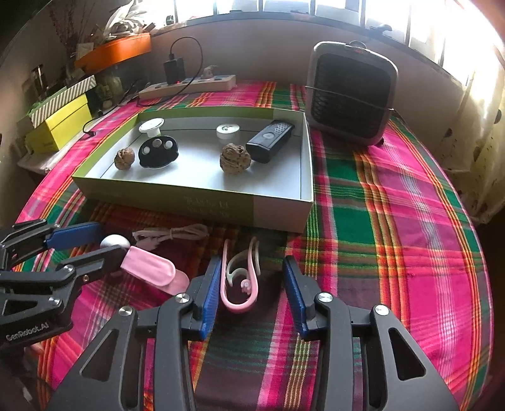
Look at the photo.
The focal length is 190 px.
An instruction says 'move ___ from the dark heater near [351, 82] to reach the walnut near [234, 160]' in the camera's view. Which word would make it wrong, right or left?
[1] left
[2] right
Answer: 2
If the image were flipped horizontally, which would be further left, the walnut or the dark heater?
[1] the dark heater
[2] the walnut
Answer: 1
